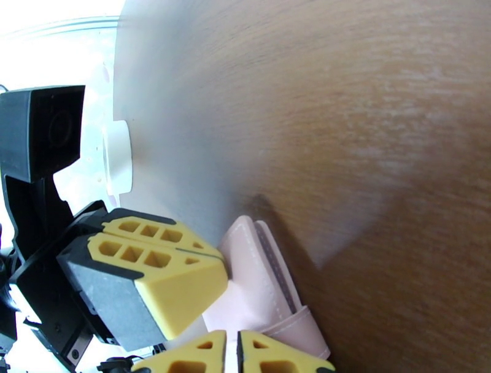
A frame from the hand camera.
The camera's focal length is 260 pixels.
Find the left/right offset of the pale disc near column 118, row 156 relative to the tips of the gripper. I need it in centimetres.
17.2 cm left
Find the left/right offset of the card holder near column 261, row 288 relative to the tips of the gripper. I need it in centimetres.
0.5 cm right
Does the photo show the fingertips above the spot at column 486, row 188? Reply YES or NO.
NO
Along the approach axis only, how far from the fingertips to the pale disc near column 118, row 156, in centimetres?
Approx. 26.2 cm
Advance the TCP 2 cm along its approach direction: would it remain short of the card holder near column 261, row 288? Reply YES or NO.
NO
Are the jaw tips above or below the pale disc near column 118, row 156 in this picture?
Below
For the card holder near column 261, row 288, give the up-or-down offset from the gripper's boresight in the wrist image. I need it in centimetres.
1.5 cm up
